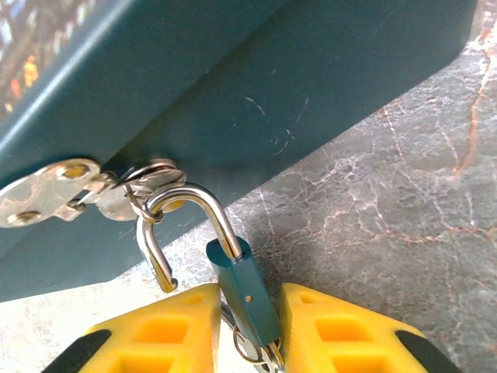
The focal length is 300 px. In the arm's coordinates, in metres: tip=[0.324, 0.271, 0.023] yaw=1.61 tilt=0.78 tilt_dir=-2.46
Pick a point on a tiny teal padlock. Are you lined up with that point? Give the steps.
Tiny teal padlock: at (238, 276)
Spot straight below the gripper: (252, 298)
Gap right in the image ≈ 0.005 m (measured parallel to the ground, though from here the point appears left of the landing spot)
Gap up in the image ≈ 0.009 m
Image right, in the arm's axes = (cos(yaw), sin(yaw)) = (cos(1.61), sin(1.61)) = (-0.039, 0.999)
Image up, in the arm's axes = (-sin(yaw), cos(yaw)) = (-0.999, -0.039)
Move = gap right * image right + gap up * image up = 0.005 * (-0.039, 0.999) + 0.009 * (-0.999, -0.039) = (-0.009, 0.005) m
Goal = tip + move = (0.324, 0.271) + (-0.009, 0.005) = (0.315, 0.276) m
Length of the move = sqrt((-0.009)^2 + 0.005^2) = 0.010 m
Lined up (within 0.02 m)? 0.010 < 0.02, so yes
